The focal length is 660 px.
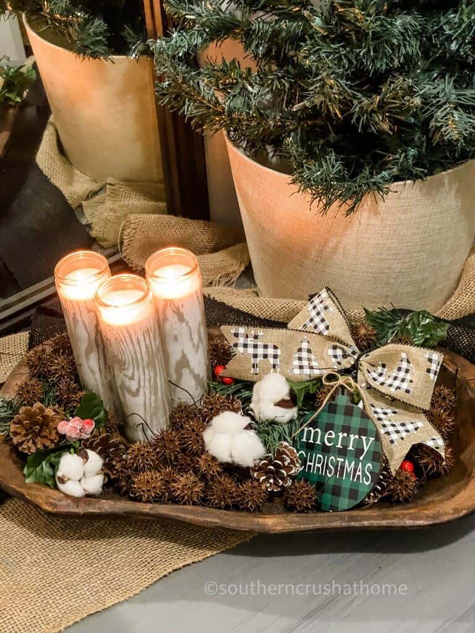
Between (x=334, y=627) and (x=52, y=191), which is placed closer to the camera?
(x=334, y=627)

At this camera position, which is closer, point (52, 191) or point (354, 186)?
point (354, 186)

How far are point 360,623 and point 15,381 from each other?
419 mm

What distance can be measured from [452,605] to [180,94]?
1.92 feet

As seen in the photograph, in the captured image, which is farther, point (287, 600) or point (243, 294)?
point (243, 294)

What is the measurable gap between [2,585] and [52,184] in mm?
497

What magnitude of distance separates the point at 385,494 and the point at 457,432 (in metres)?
0.11

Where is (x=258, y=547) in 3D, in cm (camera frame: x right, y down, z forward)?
(2, 22, 64)

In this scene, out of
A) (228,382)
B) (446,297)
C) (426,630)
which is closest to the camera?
(426,630)

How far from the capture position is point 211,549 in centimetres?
64

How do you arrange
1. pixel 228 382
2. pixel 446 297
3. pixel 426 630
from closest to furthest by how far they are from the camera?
pixel 426 630, pixel 228 382, pixel 446 297

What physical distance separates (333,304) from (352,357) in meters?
0.06

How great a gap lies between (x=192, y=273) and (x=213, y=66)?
0.83 ft

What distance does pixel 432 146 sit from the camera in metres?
0.71

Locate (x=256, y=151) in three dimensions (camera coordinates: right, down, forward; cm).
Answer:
(2, -20, 79)

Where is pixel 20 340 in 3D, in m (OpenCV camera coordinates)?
(-0.28, 0.03, 0.85)

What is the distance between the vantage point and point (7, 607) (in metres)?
0.60

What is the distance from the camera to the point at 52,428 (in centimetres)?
62

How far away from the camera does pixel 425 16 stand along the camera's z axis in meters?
0.65

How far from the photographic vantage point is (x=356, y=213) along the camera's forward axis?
0.72 meters

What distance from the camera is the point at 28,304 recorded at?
0.90m

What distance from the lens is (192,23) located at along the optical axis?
736 mm

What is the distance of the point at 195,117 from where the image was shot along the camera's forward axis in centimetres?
74
